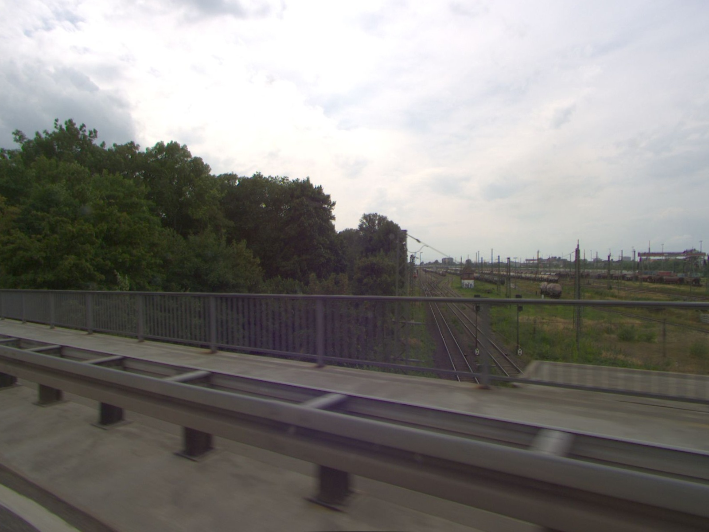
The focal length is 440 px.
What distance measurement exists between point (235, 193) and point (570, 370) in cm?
4627

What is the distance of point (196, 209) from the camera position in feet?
175

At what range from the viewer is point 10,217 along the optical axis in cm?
2571

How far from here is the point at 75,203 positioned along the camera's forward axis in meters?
29.5

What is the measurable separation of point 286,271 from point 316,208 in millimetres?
9578

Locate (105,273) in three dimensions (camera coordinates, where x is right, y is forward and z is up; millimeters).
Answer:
(-15924, 27866, -449)

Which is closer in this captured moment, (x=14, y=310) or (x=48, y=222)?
(x=14, y=310)

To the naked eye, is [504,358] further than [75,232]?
Yes

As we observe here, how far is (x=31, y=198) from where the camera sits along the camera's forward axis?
27872 millimetres

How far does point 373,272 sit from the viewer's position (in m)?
41.3

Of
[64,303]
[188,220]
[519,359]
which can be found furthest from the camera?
[188,220]

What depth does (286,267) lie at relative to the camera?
5398 cm

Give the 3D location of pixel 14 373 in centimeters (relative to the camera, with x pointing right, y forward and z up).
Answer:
(-363, 464, -110)

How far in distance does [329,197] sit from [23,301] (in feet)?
156

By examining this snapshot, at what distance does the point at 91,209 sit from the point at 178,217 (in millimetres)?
27266

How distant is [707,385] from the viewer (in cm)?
3437

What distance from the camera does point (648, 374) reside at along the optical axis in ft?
112

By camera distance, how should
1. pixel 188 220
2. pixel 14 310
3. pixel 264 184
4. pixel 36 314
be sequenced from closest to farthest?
pixel 36 314 < pixel 14 310 < pixel 188 220 < pixel 264 184

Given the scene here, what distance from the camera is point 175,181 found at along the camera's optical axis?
2192 inches

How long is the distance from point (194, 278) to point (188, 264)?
1813 mm

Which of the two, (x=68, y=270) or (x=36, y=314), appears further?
(x=68, y=270)

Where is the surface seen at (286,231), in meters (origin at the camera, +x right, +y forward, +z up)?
(-9.09, 58.14, 4.42)

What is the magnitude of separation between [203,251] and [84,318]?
87.2ft
